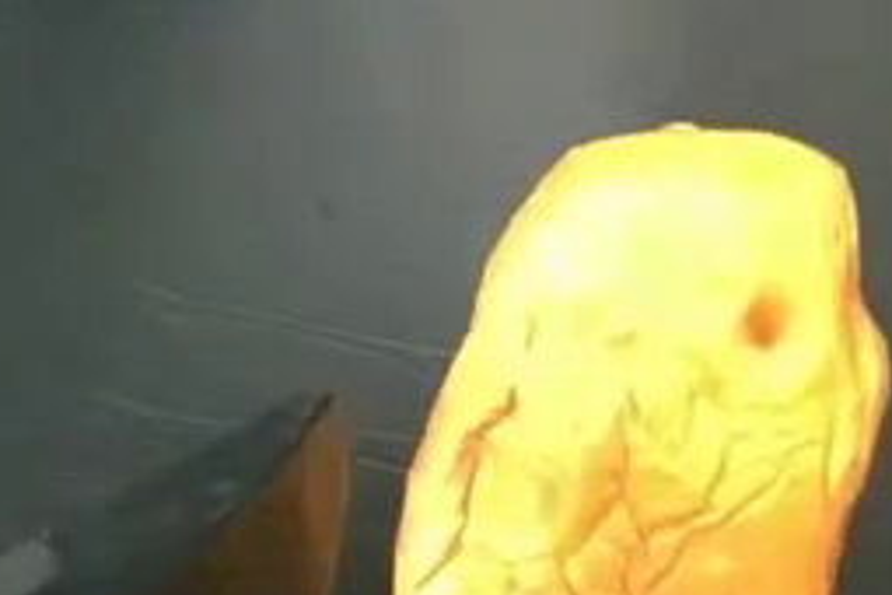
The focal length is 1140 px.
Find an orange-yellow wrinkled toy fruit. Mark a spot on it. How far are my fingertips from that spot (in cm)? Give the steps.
Where the fingertips would meet: at (695, 443), depth ~ 11.0 cm
Orange-yellow wrinkled toy fruit: at (638, 467), depth ~ 12.2 cm
Forward = object depth - fingertip depth = 12.2 - 11.0 = 1.2 cm
Right of the fingertips ~ -0.5 cm
Down from the fingertips ~ 0.5 cm
Straight-line distance = sqrt(forward**2 + right**2 + down**2) = sqrt(1.2**2 + (-0.5)**2 + 0.5**2) = 1.4 cm
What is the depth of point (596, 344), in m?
0.13
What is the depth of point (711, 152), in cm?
13.7
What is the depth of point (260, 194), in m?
0.17
